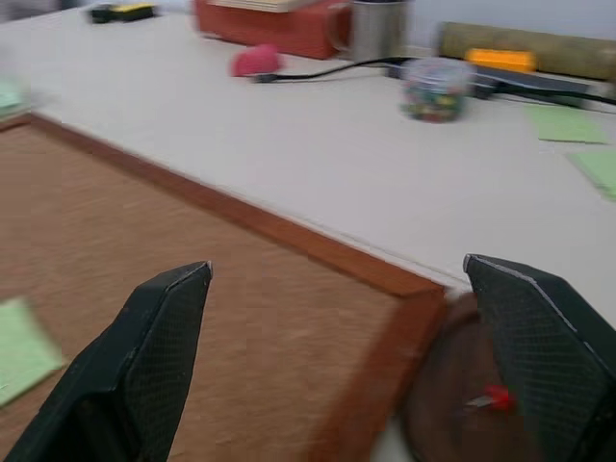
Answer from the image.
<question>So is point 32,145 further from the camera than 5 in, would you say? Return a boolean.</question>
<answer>True</answer>
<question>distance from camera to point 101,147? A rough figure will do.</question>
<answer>Roughly 12 in.</answer>
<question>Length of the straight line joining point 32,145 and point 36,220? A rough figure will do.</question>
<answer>Roughly 4 in.</answer>
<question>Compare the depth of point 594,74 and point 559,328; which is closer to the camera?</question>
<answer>Point 559,328.</answer>
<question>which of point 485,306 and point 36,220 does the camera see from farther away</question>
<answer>Point 36,220.</answer>
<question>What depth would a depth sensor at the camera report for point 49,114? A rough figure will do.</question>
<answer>Roughly 15 in.</answer>
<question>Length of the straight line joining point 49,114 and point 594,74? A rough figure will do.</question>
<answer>Roughly 24 in.</answer>
